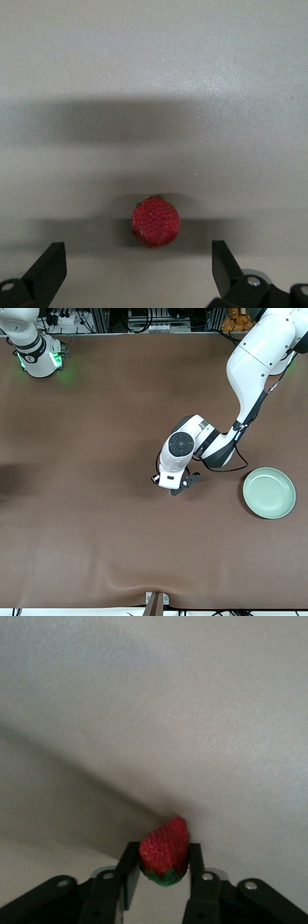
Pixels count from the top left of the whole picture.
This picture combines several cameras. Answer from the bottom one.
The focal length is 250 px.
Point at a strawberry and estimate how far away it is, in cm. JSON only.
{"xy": [164, 850], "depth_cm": 13.4}
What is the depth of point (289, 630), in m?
0.13
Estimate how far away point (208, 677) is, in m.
0.14
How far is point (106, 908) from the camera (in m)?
0.09
